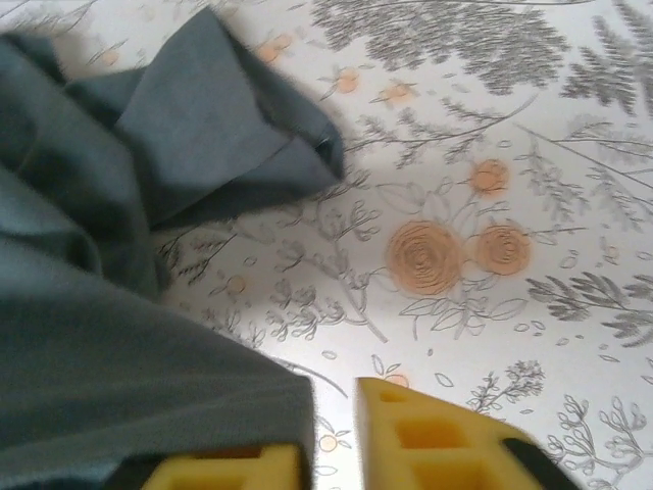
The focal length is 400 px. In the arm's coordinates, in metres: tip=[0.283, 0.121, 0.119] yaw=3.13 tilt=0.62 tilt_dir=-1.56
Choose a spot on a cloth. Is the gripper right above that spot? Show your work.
Cloth: at (196, 137)
Where the gripper would land: (336, 356)
Gap right in the image ≈ -0.063 m
Gap up in the image ≈ 0.103 m
Image right, in the arm's axes = (cos(yaw), sin(yaw)) = (cos(3.13), sin(3.13)) = (-1.000, 0.012)
Image up, in the arm's axes = (-sin(yaw), cos(yaw)) = (-0.012, -1.000)
Move = gap right × image right + gap up × image up = -0.063 × (-1.000, 0.012) + 0.103 × (-0.012, -1.000) = (0.062, -0.104) m
New position = tip + move = (0.283, 0.121) + (0.062, -0.104) = (0.345, 0.017) m
Distance to move = √(0.062² + (-0.104)²) = 0.121 m
Lined up (within 0.02 m)? 0.121 ≥ 0.02, so no
